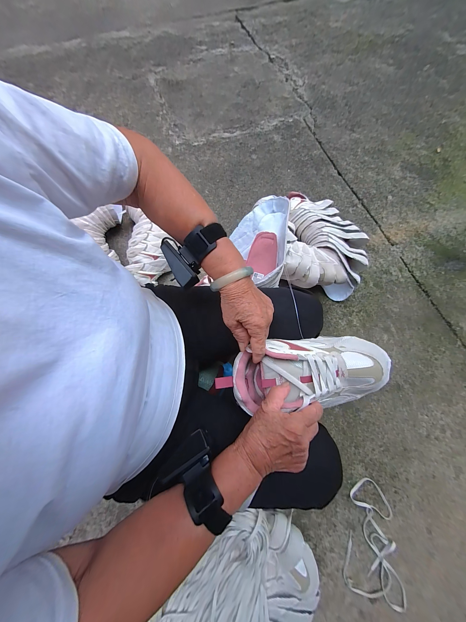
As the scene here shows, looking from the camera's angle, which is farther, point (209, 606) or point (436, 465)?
point (436, 465)

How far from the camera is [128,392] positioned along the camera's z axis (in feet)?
0.709

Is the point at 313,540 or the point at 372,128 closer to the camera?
the point at 313,540

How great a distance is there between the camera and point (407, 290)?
0.881m

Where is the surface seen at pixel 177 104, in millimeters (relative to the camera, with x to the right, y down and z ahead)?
(-375, -1385, 1398)

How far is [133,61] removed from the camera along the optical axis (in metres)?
1.606

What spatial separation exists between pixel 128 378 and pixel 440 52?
9.139ft

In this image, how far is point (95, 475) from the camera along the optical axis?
188 millimetres

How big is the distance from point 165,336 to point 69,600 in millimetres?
245

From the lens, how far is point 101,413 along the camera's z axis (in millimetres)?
191

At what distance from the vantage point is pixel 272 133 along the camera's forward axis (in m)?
1.249

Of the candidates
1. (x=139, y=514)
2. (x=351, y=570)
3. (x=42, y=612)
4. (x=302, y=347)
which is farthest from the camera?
(x=351, y=570)

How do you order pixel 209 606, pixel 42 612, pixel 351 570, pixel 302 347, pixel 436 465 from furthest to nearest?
pixel 436 465, pixel 351 570, pixel 209 606, pixel 302 347, pixel 42 612

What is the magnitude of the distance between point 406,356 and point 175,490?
90.6 cm

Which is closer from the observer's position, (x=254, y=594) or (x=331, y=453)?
(x=331, y=453)

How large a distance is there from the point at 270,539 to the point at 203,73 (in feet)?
8.158

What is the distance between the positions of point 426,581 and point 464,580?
0.106 m

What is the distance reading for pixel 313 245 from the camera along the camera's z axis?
0.819 meters

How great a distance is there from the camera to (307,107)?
1343 mm

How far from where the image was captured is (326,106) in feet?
4.370

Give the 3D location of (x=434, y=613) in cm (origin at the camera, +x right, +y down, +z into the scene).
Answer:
(55.0, 82.4, 56.8)

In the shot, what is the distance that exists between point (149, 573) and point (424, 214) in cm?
147.7

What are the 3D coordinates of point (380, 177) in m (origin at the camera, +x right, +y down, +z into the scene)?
(0.781, -0.706, 1.107)
